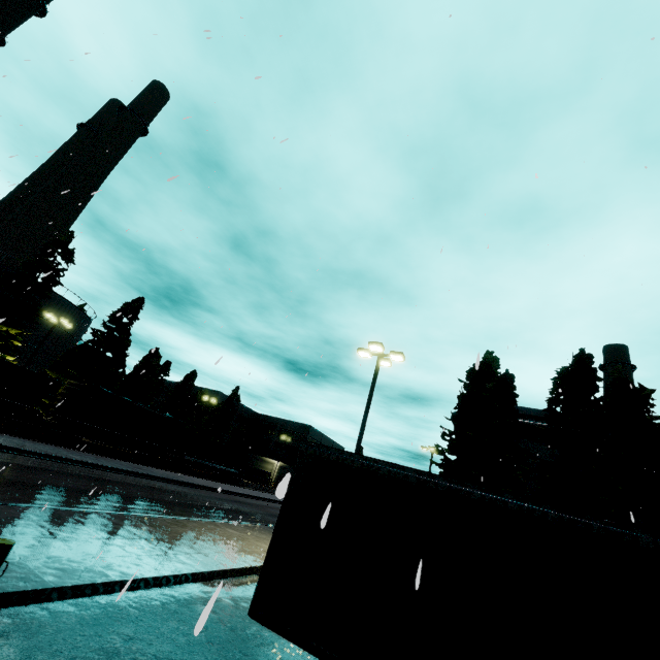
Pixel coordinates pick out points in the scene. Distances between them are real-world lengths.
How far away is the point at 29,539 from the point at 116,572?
2178mm

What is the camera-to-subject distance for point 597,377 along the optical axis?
17797 millimetres

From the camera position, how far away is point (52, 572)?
630 cm

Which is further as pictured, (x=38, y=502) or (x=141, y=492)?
(x=141, y=492)

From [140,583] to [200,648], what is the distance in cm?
247

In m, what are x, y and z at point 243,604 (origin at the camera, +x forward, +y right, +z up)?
(8.16, -2.13, -6.79)

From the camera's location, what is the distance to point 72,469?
19.1 meters

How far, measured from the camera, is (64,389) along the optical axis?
28.6 metres

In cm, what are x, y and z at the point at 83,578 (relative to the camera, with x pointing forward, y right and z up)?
(650, -486, -488)

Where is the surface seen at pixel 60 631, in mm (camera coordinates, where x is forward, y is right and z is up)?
(5055, -4131, -4620)

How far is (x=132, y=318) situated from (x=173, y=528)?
35764 millimetres

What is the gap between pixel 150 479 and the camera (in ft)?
82.9

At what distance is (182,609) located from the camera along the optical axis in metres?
6.92

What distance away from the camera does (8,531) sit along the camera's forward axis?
7.48 metres

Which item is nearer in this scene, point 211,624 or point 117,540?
point 211,624

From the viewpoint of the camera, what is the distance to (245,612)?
7.80m

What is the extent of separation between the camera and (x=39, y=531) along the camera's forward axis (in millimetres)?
8047

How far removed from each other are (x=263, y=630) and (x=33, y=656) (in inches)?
171

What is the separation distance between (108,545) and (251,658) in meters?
5.11

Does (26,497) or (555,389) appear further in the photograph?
(555,389)

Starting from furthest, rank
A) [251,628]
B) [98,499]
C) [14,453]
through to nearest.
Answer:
[14,453] > [98,499] > [251,628]

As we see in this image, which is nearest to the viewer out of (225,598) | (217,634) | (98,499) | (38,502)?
(217,634)

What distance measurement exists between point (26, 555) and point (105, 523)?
13.4ft
